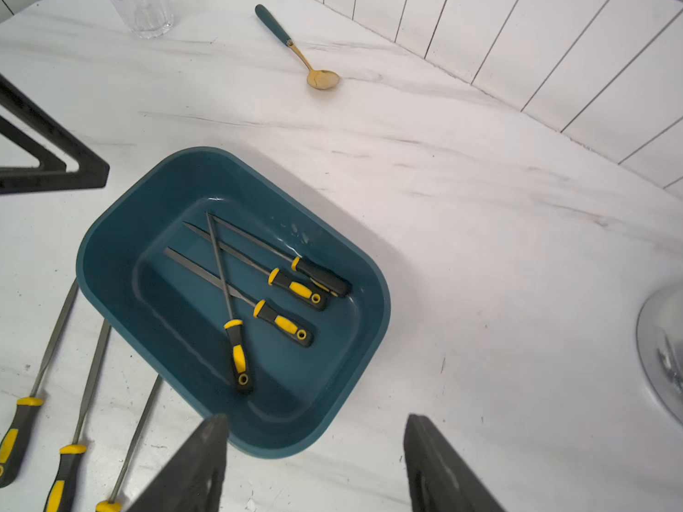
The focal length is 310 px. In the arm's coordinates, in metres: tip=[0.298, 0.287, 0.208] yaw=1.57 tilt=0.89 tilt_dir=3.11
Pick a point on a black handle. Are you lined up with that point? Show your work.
Black handle: pixel (11, 450)
Going straight down, the gripper lands at: (312, 416)
Offset right in the picture ≈ -0.240 m
Offset up in the picture ≈ -0.026 m
Picture right, in the arm's axes = (cos(yaw), sin(yaw)) = (cos(1.57), sin(1.57)) = (0.001, 1.000)
Picture up, in the arm's axes = (-sin(yaw), cos(yaw)) = (-1.000, 0.001)
Move = offset right × picture right + offset up × picture up = -0.240 × (0.001, 1.000) + (-0.026) × (-1.000, 0.001) = (0.026, -0.240) m
New position = tip + move = (0.298, 0.287) + (0.026, -0.240) = (0.324, 0.047) m
Distance to move = √(0.026² + (-0.240)²) = 0.241 m
Lined up (within 0.02 m)? 0.241 ≥ 0.02, so no
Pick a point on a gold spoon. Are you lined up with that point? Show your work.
Gold spoon: pixel (324, 79)
Going straight down, the gripper lands at: (312, 416)
Offset right in the picture ≈ 0.008 m
Offset up in the picture ≈ 0.382 m
Picture right, in the arm's axes = (cos(yaw), sin(yaw)) = (cos(1.57), sin(1.57)) = (0.001, 1.000)
Picture up, in the arm's axes = (-sin(yaw), cos(yaw)) = (-1.000, 0.001)
Move = offset right × picture right + offset up × picture up = 0.008 × (0.001, 1.000) + 0.382 × (-1.000, 0.001) = (-0.382, 0.008) m
New position = tip + move = (0.298, 0.287) + (-0.382, 0.008) = (-0.084, 0.295) m
Distance to move = √((-0.382)² + 0.008²) = 0.382 m
Lined up (within 0.02 m)? 0.382 ≥ 0.02, so no
